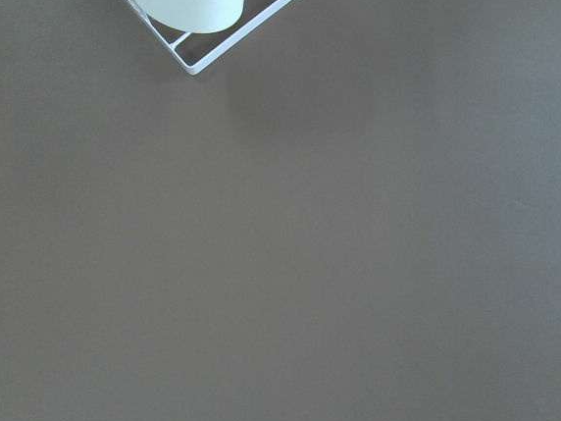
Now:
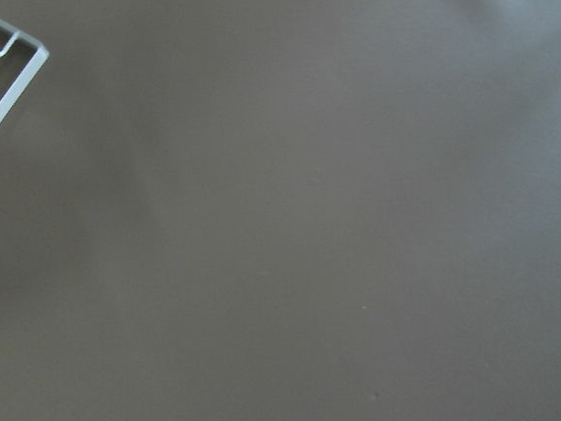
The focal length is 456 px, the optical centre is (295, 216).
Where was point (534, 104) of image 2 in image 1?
out of view
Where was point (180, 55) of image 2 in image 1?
out of view
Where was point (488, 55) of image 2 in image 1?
out of view
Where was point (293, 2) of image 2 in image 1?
out of view
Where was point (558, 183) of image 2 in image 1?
out of view
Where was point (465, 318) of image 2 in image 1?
out of view
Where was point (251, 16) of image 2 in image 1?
out of view
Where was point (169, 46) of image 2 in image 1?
out of view
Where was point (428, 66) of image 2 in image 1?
out of view
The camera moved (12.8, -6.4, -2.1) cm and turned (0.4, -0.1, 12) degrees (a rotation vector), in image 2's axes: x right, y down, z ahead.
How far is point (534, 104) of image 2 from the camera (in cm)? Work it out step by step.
Match in image 1: out of view, so can't triangulate
Depth ≈ 43.2 cm
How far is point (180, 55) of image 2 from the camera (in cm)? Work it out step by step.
Match in image 1: out of view, so can't triangulate
Depth ≈ 38.7 cm
